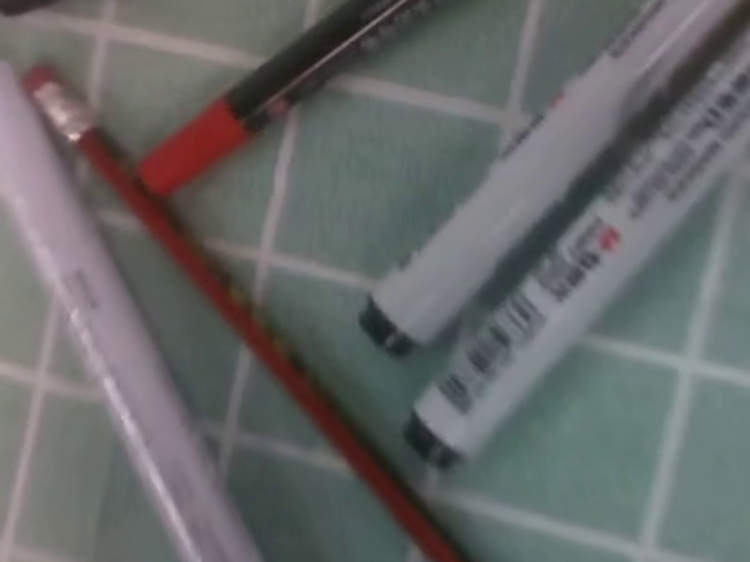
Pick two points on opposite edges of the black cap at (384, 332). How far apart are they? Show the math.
Physical size ≈ 1.3 cm
Opposite edges: (362, 310), (407, 355)
Size in pixels = sqrt((407 - 362)^2 + (355 - 310)^2) = 64 px
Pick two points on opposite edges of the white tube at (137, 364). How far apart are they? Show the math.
Physical size ≈ 1.3 cm
Opposite edges: (100, 383), (158, 354)
Size in pixels = sqrt((158 - 100)^2 + (383 - 354)^2) = 65 px
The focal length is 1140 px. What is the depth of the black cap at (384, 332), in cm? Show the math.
Distance from the camera = focal length * physical size / size in pixels = 1140 * 1.3 / 64 = 23.2 cm
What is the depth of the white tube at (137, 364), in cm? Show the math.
Distance from the camera = focal length * physical size / size in pixels = 1140 * 1.3 / 65 = 22.8 cm
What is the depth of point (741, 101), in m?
0.22
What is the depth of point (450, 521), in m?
0.25
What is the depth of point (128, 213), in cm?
25.8
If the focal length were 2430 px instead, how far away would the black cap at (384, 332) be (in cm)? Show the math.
Distance from the camera = focal length * physical size / size in pixels = 2430 * 1.3 / 64 = 49.4 cm
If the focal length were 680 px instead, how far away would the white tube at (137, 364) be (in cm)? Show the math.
Distance from the camera = focal length * physical size / size in pixels = 680 * 1.3 / 65 = 13.6 cm
